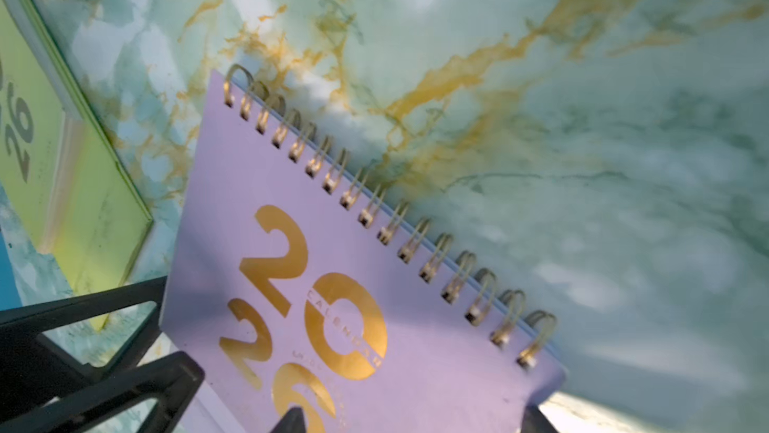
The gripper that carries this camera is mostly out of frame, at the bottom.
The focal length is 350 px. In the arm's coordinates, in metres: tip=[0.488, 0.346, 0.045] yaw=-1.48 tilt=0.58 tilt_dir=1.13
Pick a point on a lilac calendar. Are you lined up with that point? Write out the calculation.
Lilac calendar: pixel (370, 354)
Where the gripper would land: (433, 390)
Offset right in the picture: about -0.024 m
Offset up in the picture: about 0.005 m
Picture right, in the arm's axes = (cos(yaw), sin(yaw)) = (cos(-1.48), sin(-1.48)) = (0.091, -0.996)
Picture up, in the arm's axes = (-sin(yaw), cos(yaw)) = (0.996, 0.091)
Move = offset right * picture right + offset up * picture up = -0.024 * (0.091, -0.996) + 0.005 * (0.996, 0.091) = (0.003, 0.024) m
New position = tip + move = (0.488, 0.346) + (0.003, 0.024) = (0.491, 0.370) m
Length of the move = sqrt(0.003^2 + 0.024^2) = 0.024 m
Lined up (within 0.02 m)? 0.024 >= 0.02, so no
